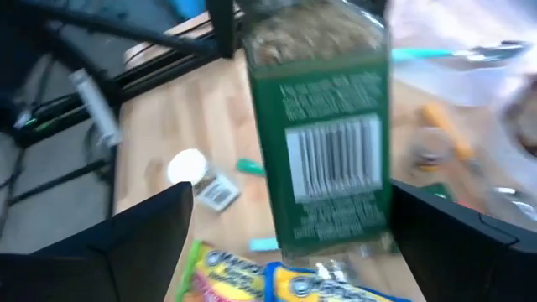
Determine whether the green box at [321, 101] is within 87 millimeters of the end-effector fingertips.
Yes
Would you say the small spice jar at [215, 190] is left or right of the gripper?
left
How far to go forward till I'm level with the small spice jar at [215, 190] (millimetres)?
212
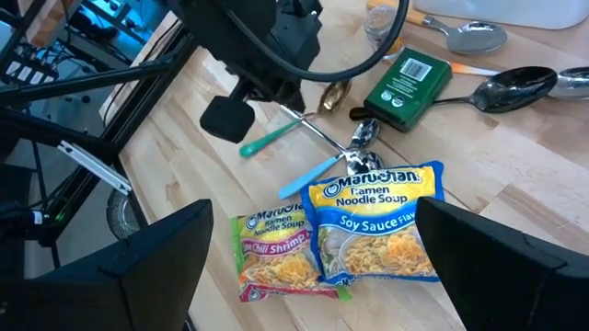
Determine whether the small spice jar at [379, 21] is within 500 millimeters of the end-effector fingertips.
Yes
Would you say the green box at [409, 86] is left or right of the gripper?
right
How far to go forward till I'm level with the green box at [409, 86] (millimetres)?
239
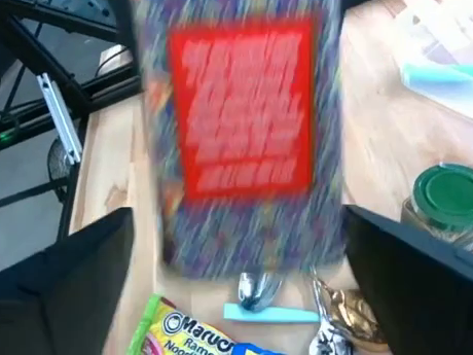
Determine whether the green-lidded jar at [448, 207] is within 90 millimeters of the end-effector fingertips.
No
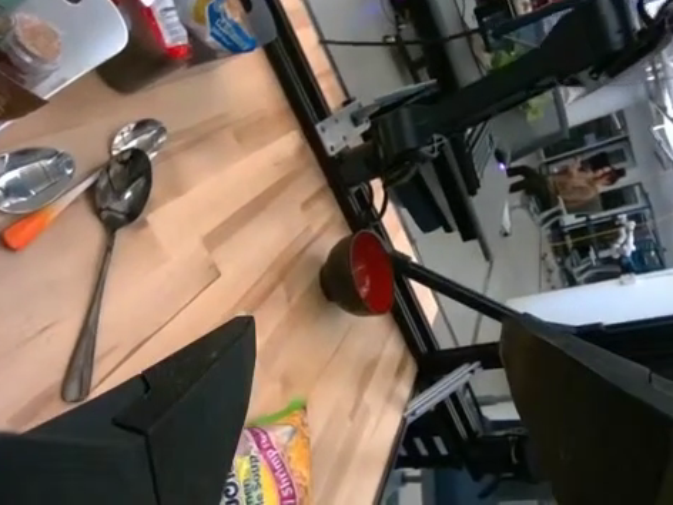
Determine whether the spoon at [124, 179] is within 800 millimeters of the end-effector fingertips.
Yes
